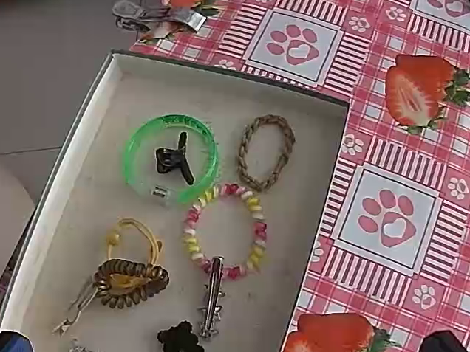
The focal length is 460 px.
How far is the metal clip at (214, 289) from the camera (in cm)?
34.4
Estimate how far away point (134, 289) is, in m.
0.336
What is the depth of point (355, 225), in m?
0.344
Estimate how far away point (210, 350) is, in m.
0.326
